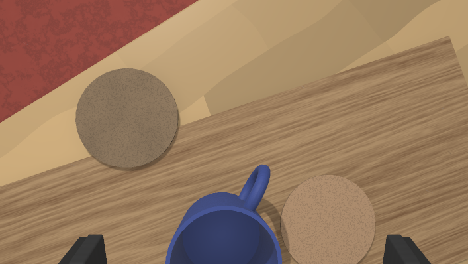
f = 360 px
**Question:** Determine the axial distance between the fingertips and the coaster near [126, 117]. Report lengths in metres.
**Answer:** 0.231 m

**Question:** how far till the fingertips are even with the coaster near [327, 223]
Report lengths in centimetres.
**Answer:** 20.8 cm

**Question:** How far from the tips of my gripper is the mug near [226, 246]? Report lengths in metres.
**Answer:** 0.233 m

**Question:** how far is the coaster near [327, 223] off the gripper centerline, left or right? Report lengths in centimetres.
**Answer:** right 8.2 cm

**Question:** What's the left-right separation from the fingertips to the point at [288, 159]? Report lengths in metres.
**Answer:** right 0.043 m

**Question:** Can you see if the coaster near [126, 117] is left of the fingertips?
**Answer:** yes

